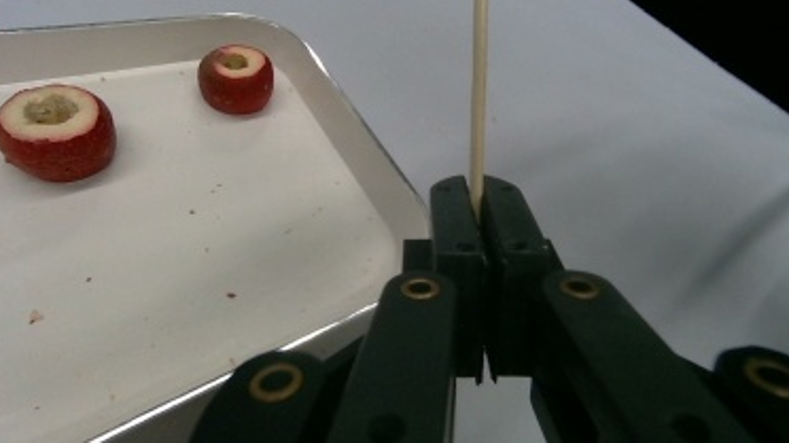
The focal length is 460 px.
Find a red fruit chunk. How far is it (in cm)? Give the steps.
Position in the image: (51, 123)
Endpoints: (54, 85), (54, 181)
Apparent size = 181 - 85 = 96 px
Actual size: about 3.1 cm
Distance = focal length * actual size / apparent size = 460 * 3.1 / 96 = 14.9 cm
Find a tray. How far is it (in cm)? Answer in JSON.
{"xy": [162, 268], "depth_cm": 14.1}
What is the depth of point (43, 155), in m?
0.137
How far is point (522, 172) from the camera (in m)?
0.220
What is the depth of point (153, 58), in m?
0.192
